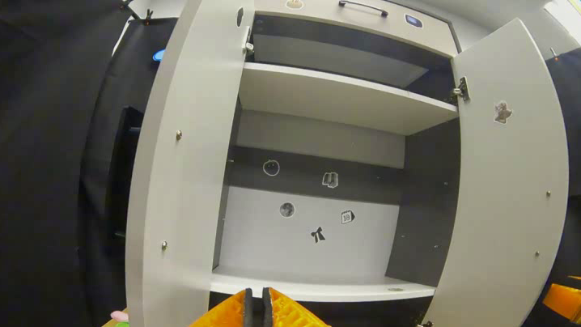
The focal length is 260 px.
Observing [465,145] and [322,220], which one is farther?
[322,220]

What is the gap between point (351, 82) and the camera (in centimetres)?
40.5

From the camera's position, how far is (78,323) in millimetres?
513

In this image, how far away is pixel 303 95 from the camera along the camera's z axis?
0.490 m

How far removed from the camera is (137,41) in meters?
0.786

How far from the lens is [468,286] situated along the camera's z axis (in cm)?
33.2

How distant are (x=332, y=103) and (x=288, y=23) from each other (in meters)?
0.208

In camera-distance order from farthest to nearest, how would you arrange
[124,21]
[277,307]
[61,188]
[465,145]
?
[124,21] > [61,188] > [465,145] > [277,307]

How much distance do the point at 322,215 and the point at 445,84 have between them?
46.6 cm

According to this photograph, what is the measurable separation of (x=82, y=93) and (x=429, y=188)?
1.040 m

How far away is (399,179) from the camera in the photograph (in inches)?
26.62

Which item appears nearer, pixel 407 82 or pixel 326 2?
pixel 326 2

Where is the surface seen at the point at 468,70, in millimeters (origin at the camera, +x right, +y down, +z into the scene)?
(357, -214, 390)

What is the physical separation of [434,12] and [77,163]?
3.664ft

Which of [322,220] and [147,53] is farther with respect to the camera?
[147,53]

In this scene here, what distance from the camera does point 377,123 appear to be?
2.003ft

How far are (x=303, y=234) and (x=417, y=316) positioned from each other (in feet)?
1.217

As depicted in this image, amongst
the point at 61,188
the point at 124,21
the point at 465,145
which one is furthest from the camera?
the point at 124,21

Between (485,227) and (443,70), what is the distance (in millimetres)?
384

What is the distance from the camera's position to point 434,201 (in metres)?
0.520

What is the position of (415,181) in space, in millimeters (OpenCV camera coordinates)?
(324, 48, 612)

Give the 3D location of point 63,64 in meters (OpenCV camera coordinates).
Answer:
(-0.654, -0.357, 0.487)

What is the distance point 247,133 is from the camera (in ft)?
2.050
